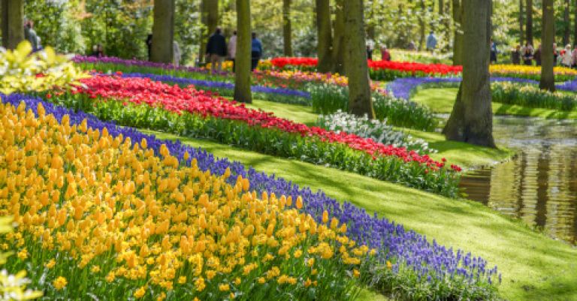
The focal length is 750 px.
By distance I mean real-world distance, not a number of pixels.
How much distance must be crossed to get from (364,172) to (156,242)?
640cm

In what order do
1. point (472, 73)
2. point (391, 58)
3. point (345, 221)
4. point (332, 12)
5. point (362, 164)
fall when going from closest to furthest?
1. point (345, 221)
2. point (362, 164)
3. point (472, 73)
4. point (332, 12)
5. point (391, 58)

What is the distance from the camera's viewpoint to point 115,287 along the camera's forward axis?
4.13 metres

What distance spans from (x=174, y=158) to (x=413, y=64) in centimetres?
2959

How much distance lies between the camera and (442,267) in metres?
6.05

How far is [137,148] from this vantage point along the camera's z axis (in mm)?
6883

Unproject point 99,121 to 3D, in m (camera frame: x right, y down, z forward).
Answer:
(-2.34, -0.35, 9.29)

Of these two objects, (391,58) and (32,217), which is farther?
(391,58)

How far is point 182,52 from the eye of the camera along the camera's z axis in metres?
39.5

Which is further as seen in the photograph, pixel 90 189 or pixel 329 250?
pixel 90 189

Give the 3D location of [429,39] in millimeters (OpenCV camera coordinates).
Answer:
(10186, -8040, 54125)

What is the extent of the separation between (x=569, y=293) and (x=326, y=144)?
5.26 metres

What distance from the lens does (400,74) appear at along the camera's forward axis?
1351 inches

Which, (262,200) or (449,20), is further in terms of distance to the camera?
(449,20)

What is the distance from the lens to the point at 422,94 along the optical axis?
27.7 m

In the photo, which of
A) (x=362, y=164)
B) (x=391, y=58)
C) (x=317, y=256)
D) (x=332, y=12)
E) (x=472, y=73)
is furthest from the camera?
(x=391, y=58)

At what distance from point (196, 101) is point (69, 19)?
23210mm

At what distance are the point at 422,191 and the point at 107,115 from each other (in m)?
4.91

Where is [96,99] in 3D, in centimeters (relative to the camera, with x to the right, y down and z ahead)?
(-301, -80, 1174)

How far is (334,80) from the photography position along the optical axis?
24.6 metres

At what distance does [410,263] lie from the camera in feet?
19.9

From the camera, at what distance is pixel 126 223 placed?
5.16 m

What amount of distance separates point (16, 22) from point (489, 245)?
433 inches
